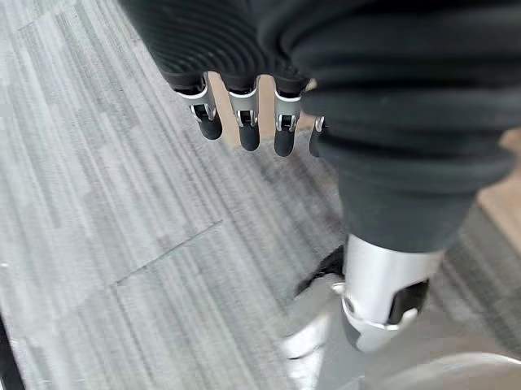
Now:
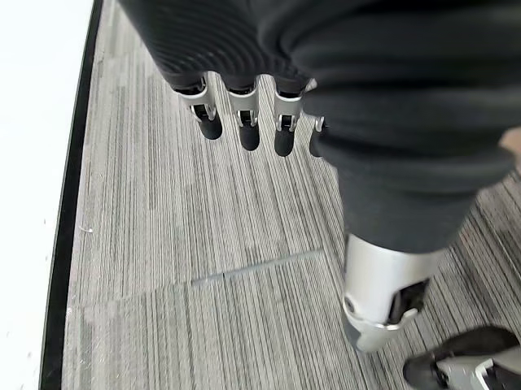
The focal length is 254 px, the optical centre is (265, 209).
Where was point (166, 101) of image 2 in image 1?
[34, 110]
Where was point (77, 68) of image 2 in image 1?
out of view
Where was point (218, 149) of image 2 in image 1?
[105, 151]
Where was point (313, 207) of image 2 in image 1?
[207, 187]
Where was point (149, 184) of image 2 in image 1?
[45, 203]
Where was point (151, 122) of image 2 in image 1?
[26, 137]
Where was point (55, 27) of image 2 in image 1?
out of view
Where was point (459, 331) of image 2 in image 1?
[330, 253]
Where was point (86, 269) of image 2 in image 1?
[14, 302]
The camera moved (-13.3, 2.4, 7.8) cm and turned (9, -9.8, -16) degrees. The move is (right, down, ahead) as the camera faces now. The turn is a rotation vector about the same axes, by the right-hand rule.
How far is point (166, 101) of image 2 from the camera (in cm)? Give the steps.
In image 1: (34, 110)
Lens distortion: small
With the camera's turn undone = (34, 110) rotated by (-9, 9.8, 16) degrees = (137, 118)
Parallax in x = 137 - 166 = -29 px
Pixels from centre = 137 - 265 = -128 px
Depth = (focal length * move right - pixels from centre * move ahead) / parallax = (254 * (-13.3) - (-128) * 7.8) / (-29) = (-3378.2 - (-998.4)) / (-29) = -2379.8 / (-29) = 82.1 cm
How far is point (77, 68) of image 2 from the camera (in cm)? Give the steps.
In image 1: out of view, so can't triangulate
Depth by eye: about 92.8 cm
